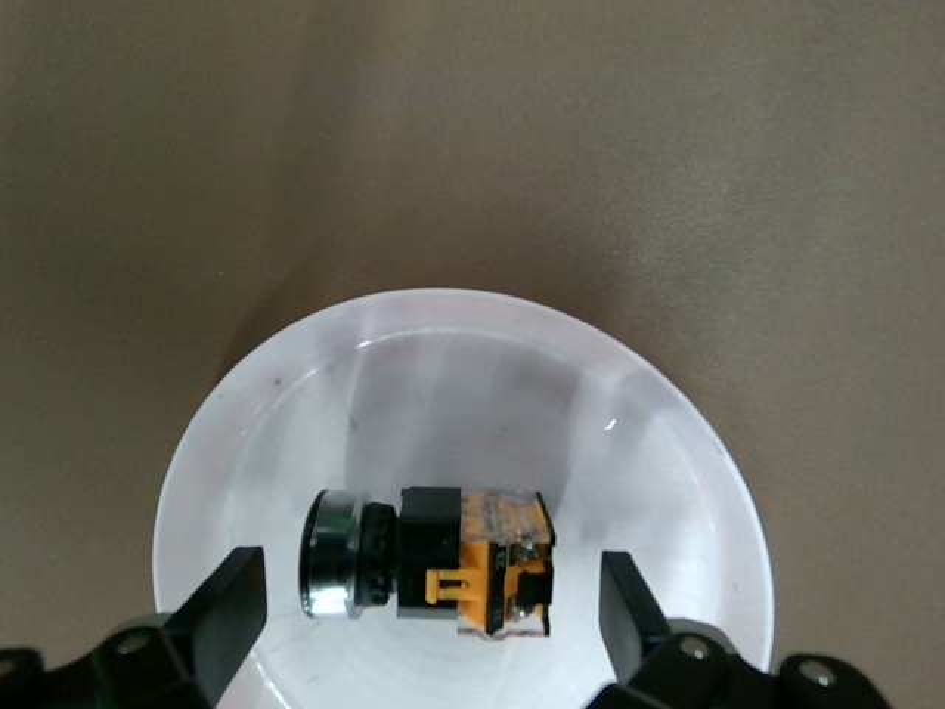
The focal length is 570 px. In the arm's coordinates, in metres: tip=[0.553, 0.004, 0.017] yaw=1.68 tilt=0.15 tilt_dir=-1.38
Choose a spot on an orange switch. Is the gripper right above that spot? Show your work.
Orange switch: at (437, 576)
Where the gripper would land: (438, 564)
Offset right in the image ~ 0.003 m
Offset up in the image ~ 0.005 m, after correcting for the viewing angle (in raw pixels, the point is below the landing spot)
Image right, in the arm's axes = (cos(yaw), sin(yaw)) = (cos(1.68), sin(1.68)) = (-0.109, 0.994)
Image up, in the arm's axes = (-sin(yaw), cos(yaw)) = (-0.994, -0.109)
Move = offset right * image right + offset up * image up = 0.003 * (-0.109, 0.994) + 0.005 * (-0.994, -0.109) = (-0.005, 0.002) m
New position = tip + move = (0.553, 0.004) + (-0.005, 0.002) = (0.548, 0.006) m
Distance to move = sqrt((-0.005)**2 + 0.002**2) = 0.005 m
Lined up (within 0.02 m)? 0.005 < 0.02, so yes
